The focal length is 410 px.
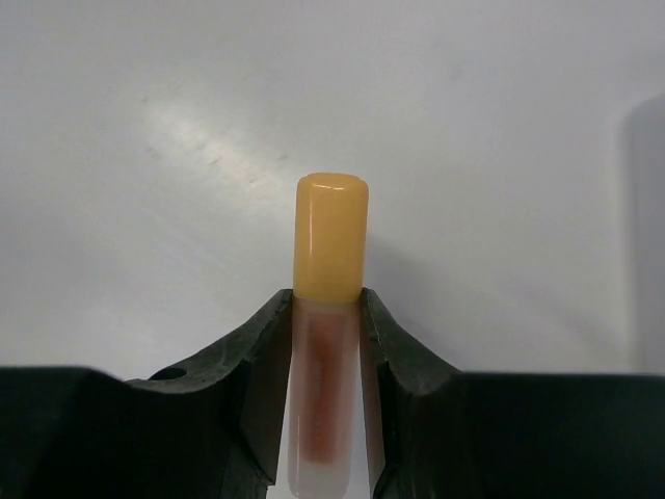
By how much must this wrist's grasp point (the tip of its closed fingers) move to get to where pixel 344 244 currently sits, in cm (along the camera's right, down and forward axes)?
(0.7, -2.0, -1.2)

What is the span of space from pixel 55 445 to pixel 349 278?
0.364 ft

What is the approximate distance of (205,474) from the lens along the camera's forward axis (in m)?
0.061

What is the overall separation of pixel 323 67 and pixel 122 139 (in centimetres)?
12.5

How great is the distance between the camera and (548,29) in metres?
0.241

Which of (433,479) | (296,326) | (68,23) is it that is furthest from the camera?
(68,23)

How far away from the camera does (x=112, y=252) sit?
235 millimetres

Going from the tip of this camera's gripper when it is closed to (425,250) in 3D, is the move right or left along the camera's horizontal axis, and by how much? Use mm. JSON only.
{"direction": "right", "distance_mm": 55}

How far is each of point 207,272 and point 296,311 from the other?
0.113 m

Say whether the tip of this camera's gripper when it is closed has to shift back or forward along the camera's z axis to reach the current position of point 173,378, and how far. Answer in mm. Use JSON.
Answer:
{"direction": "back", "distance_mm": 78}

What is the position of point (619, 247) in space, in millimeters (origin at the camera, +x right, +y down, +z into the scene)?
(168, 1, 244)

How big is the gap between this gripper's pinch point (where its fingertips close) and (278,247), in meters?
0.095

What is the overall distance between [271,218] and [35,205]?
137 millimetres

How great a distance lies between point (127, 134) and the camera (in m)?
0.235

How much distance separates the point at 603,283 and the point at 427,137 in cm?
13.8

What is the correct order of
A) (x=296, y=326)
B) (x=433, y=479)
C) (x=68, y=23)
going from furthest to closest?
1. (x=68, y=23)
2. (x=296, y=326)
3. (x=433, y=479)

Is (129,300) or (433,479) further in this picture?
(129,300)

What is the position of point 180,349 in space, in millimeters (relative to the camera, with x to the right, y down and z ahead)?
(-94, 60, 236)

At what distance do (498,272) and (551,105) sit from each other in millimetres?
105

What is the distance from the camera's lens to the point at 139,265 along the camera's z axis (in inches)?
9.27

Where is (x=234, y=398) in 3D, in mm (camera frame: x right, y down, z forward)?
(-18, 25, 66)

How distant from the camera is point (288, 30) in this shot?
0.237 m

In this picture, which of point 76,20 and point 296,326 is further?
point 76,20

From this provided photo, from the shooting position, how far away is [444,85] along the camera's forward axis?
24.0cm

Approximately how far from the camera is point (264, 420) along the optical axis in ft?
0.293

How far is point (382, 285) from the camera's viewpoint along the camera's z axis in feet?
0.786
